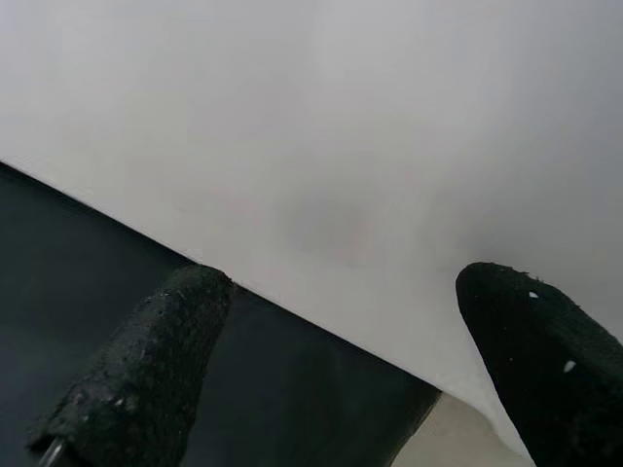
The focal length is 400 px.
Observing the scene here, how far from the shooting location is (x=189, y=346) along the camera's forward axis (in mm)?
72

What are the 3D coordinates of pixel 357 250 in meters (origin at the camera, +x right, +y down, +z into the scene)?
(0.017, 0.007, 0.158)

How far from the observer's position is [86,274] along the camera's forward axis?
0.22m

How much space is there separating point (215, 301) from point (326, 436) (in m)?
0.13

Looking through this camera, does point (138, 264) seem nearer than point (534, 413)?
No

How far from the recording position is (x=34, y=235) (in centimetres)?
23.0

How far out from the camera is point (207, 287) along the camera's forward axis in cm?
8.7

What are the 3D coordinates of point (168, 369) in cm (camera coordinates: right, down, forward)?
(-2.4, 2.2, 6.5)

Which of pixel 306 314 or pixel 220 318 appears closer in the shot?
pixel 220 318

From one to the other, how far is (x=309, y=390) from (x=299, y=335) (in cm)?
2.8

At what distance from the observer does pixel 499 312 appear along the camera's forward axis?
8.1cm

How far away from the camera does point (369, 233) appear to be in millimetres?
145

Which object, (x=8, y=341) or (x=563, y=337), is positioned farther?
(x=8, y=341)

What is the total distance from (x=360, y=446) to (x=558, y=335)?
0.497 ft

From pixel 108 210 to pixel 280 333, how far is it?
0.401 ft

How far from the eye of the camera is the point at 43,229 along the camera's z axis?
0.770ft

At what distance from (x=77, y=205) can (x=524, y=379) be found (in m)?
0.26

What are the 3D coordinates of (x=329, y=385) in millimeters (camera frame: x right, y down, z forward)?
(7, 77, 199)

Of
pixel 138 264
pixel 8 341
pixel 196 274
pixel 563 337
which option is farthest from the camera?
pixel 138 264

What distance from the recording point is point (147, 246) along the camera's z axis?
0.23 m

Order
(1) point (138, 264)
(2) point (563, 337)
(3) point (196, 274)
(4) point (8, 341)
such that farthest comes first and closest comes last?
1. (1) point (138, 264)
2. (4) point (8, 341)
3. (3) point (196, 274)
4. (2) point (563, 337)

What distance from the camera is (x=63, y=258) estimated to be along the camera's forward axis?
22.3 centimetres
